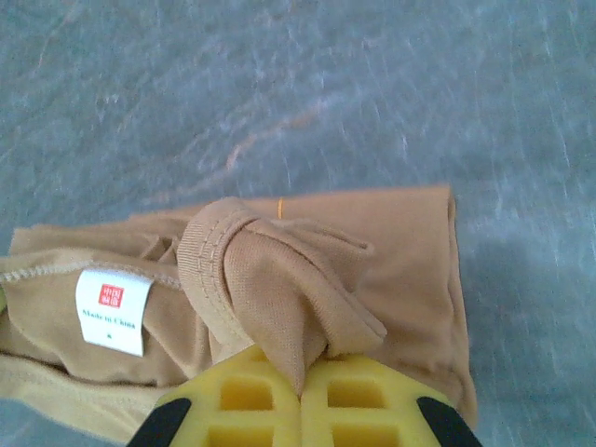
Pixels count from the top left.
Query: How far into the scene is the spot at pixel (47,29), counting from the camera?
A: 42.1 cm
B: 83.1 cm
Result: A: 42.1 cm
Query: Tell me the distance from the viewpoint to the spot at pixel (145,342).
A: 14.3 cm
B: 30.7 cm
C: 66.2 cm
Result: A: 14.3 cm
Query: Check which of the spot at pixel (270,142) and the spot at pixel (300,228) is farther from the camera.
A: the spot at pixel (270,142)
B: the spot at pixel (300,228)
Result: A: the spot at pixel (270,142)
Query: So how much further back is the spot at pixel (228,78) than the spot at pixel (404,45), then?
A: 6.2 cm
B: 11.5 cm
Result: A: 6.2 cm
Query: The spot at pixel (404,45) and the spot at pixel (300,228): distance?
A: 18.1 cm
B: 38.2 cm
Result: A: 18.1 cm
